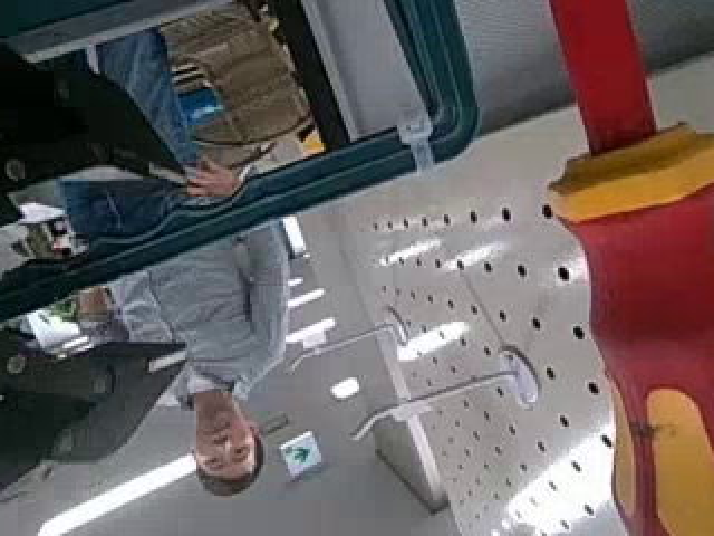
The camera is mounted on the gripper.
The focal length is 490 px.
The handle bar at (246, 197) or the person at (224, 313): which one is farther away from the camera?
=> person
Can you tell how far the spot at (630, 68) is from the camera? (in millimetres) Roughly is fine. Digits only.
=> 65
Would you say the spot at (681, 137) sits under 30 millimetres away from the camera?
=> No
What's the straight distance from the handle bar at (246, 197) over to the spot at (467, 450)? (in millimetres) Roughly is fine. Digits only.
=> 345
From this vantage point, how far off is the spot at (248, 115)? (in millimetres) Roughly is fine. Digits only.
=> 1892
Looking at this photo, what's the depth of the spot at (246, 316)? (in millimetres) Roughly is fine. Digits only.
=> 1473
